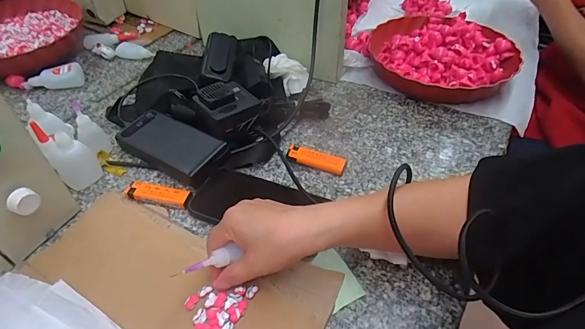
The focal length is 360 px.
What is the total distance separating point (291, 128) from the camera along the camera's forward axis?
545mm

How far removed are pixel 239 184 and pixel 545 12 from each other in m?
0.681

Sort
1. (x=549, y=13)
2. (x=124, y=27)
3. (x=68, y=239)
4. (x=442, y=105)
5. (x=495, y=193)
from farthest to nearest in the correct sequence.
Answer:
(x=124, y=27) > (x=549, y=13) > (x=442, y=105) > (x=68, y=239) > (x=495, y=193)

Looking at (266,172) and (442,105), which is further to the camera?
(442,105)

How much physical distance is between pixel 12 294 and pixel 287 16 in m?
0.514

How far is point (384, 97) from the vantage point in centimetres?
60.1

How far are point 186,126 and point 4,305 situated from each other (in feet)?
0.906

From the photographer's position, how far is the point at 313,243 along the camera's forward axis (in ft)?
1.038

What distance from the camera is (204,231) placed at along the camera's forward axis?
0.418m

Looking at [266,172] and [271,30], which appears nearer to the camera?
[266,172]

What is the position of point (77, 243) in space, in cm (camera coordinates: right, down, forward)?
(-24.3, 8.9, 40.9)

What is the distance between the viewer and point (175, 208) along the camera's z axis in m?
0.440

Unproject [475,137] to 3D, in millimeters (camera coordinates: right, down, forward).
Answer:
(265, -39, 526)

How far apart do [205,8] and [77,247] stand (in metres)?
0.495

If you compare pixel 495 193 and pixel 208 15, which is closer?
pixel 495 193

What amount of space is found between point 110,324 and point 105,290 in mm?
54

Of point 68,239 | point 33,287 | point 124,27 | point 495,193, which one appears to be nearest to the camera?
point 495,193

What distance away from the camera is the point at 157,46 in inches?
29.19

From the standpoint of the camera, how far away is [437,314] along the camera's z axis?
0.347m

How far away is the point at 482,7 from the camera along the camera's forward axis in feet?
2.749

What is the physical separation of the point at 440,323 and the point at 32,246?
1.422 feet

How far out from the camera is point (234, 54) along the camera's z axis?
0.593m

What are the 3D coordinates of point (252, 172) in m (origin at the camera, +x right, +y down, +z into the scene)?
(-0.053, 0.011, 0.485)
